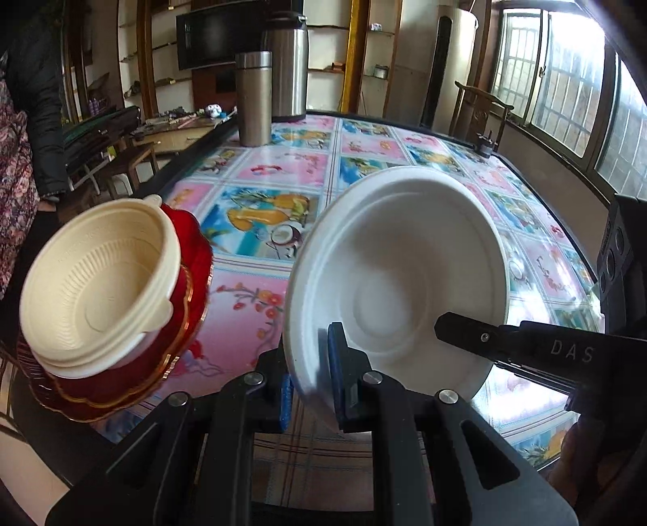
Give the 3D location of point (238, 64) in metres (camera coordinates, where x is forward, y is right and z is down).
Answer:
(0.308, -0.123, -0.341)

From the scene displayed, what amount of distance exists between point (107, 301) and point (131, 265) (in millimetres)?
37

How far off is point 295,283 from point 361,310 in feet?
0.210

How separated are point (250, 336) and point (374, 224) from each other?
0.116 m

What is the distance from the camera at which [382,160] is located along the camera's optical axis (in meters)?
0.405

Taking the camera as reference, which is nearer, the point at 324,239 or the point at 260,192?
the point at 324,239

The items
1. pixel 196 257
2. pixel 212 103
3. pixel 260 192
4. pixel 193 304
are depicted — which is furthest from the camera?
pixel 212 103

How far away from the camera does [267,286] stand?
0.672ft

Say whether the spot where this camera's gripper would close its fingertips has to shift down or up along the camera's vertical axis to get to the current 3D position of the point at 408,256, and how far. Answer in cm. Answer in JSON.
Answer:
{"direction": "up", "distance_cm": 4.0}

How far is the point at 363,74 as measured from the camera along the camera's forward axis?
1734mm

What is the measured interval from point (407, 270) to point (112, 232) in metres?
0.229

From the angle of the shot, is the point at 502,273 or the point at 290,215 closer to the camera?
the point at 502,273

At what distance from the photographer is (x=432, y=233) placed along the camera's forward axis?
13.4cm

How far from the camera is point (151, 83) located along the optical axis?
178.1 centimetres

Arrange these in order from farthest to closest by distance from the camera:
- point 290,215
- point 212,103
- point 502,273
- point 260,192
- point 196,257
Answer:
point 212,103, point 260,192, point 290,215, point 196,257, point 502,273

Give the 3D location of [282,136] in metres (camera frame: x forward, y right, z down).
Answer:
(0.465, -0.057, -0.266)

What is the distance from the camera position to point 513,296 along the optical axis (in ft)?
0.690

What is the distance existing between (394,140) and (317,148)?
0.216 metres

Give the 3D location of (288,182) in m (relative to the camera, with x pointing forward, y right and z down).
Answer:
(0.325, -0.029, -0.112)

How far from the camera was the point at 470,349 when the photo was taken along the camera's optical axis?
0.389 feet

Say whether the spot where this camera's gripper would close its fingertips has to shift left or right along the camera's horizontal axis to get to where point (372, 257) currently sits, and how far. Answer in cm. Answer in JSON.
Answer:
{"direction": "right", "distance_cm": 3.5}

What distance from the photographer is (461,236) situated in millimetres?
129

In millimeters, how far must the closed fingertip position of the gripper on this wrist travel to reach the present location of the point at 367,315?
36

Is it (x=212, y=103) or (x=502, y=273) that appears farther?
(x=212, y=103)

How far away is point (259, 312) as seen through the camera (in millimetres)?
187

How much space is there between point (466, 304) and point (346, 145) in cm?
40.5

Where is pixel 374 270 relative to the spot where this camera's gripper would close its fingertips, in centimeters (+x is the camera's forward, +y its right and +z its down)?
(1.0, 3.7, -3.1)
